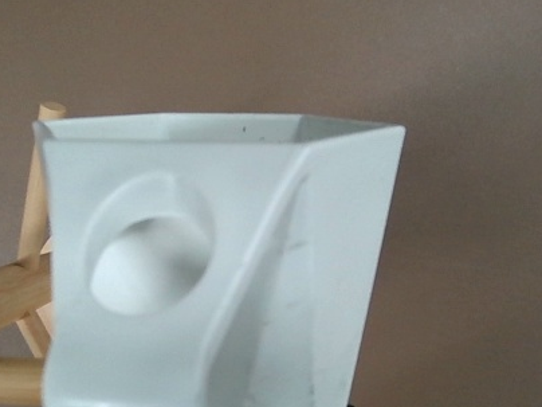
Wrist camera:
[request] Check: the spot at x=125, y=396 nearer than 180 millimetres to camera? (yes/no)
[reply] Yes
[request] If I'm looking through this camera, how far away is the spot at x=168, y=145 (millimetres)? Tell me briefly.
[reply] It's about 104 millimetres away.
[request] Would you say the spot at x=283, y=159 is behind the spot at x=420, y=96, depth-wise, from the camera's view? (yes/no)
[reply] No
